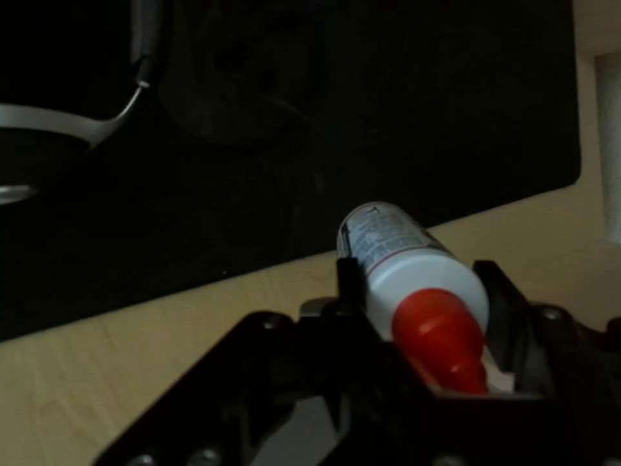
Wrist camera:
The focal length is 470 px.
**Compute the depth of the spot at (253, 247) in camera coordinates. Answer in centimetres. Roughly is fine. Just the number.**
38

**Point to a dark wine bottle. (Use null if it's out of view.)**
null

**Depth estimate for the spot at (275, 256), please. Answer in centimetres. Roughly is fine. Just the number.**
38

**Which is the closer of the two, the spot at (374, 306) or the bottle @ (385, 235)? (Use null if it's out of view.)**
spot at (374, 306)

